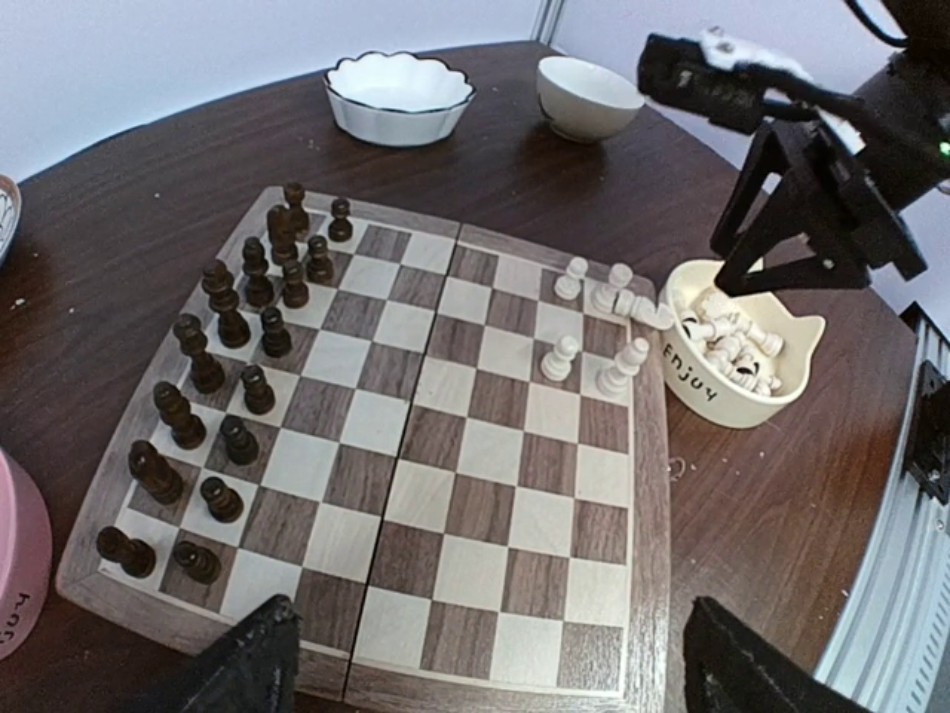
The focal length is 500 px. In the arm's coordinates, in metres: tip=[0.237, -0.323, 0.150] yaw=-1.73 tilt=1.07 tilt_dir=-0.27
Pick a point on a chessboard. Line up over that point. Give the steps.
Chessboard: at (456, 511)
Where the gripper would land: (435, 660)
Gap right in the picture ~ 0.006 m
Gap up in the picture ~ 0.068 m
Picture right, in the arm's axes = (cos(yaw), sin(yaw)) = (cos(-1.73), sin(-1.73)) = (-0.159, -0.987)
Picture up, in the arm's axes = (-sin(yaw), cos(yaw)) = (0.987, -0.159)
Move = gap right * picture right + gap up * picture up = 0.006 * (-0.159, -0.987) + 0.068 * (0.987, -0.159) = (0.066, -0.017) m
Goal = tip + move = (0.237, -0.323) + (0.066, -0.017) = (0.303, -0.340) m
Length of the move = sqrt(0.066**2 + (-0.017)**2) = 0.068 m
Lined up before moving (within 0.02 m)? 0.068 >= 0.02, so no
